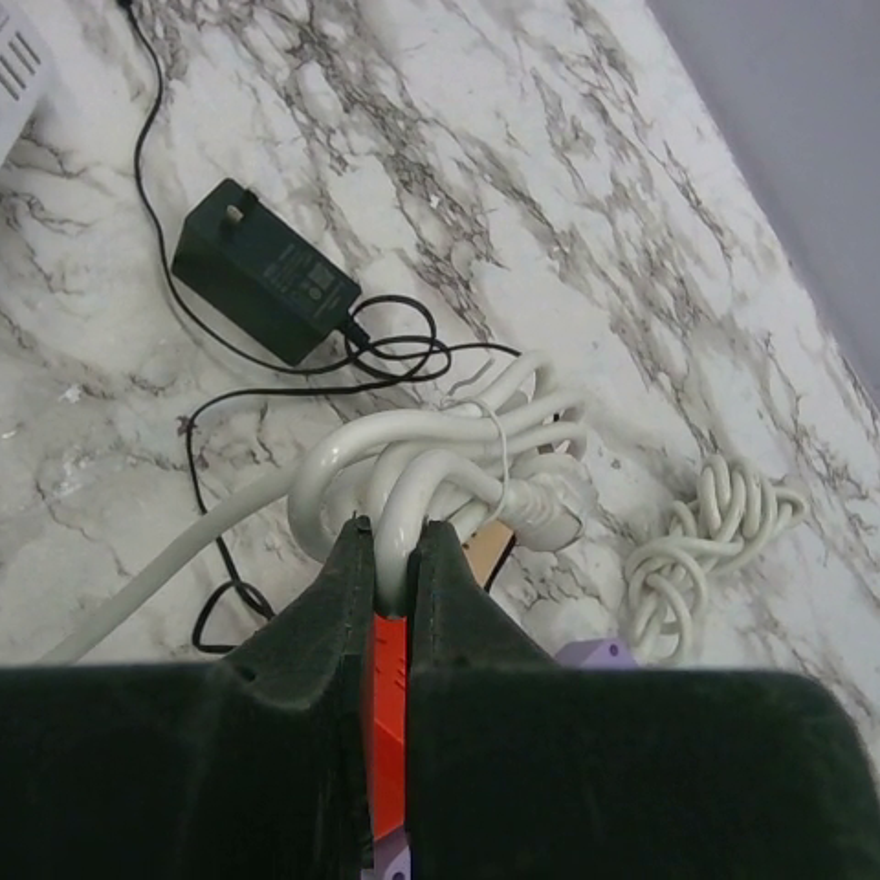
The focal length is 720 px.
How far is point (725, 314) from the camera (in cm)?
52.1
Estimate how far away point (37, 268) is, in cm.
29.5
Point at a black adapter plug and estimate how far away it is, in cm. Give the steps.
Position in the image: (255, 270)
Opposite edges: (191, 215), (329, 334)
Apparent size = sqrt((329 - 191)^2 + (334 - 215)^2) = 182 px
Actual size: about 7.2 cm
Depth = focal length * actual size / apparent size = 720 * 7.2 / 182 = 28.5 cm
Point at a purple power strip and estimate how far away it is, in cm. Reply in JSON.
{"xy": [602, 651], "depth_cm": 35.0}
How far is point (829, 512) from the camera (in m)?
0.522
